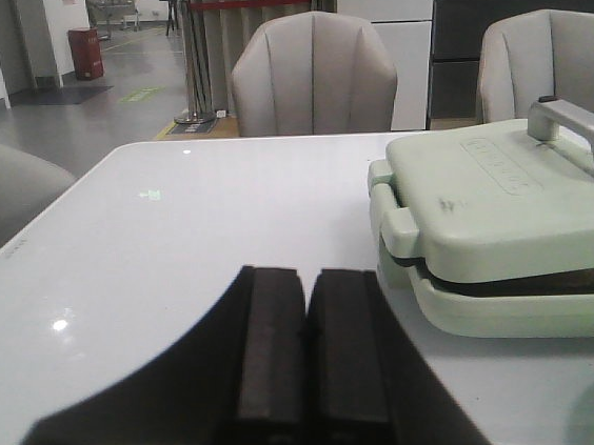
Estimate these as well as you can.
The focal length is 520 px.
Could you estimate how far point 297,395 is from the camera? Measure in mm.
Roughly 79 mm.

How far away does point 442,362 sit from the point where this was shot? Measure in mm.
Roughly 380 mm.

Please determine how far apart point 117,193 and point 159,223 are. Measure in mm.
Roughly 130 mm.

